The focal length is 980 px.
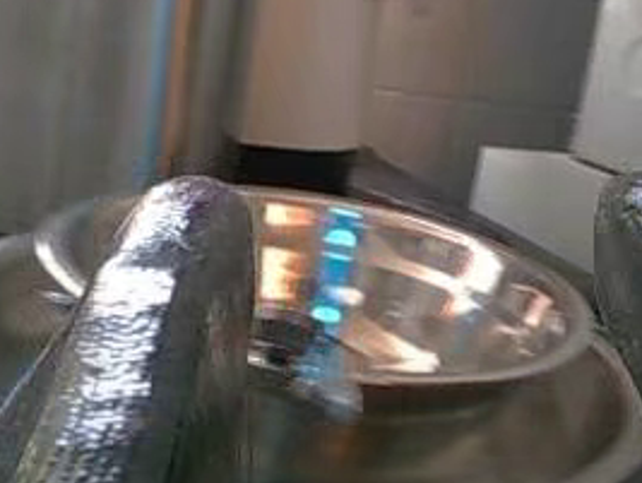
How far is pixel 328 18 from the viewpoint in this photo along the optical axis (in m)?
0.518

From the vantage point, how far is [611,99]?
1.843 ft

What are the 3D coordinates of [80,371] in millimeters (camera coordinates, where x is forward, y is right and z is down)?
(65, -16, 9)

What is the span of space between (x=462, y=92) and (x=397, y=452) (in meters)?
0.549

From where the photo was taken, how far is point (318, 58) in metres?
0.524

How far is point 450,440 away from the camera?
0.747 feet

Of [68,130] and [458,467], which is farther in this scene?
[68,130]

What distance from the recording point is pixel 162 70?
0.362 metres

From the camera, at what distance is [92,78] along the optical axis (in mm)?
358

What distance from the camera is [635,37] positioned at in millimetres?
546

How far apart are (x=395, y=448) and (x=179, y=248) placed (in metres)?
0.152

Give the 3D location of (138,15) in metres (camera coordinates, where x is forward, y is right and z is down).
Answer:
(0.353, -0.069, -0.085)

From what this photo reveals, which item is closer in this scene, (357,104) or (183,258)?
(183,258)

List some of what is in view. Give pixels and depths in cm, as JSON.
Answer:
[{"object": "bowl", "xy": [383, 279], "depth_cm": 30.0}]

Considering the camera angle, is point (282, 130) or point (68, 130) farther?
point (282, 130)

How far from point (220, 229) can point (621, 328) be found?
0.042 metres

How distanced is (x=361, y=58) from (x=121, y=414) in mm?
500

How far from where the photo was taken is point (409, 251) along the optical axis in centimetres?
30.2
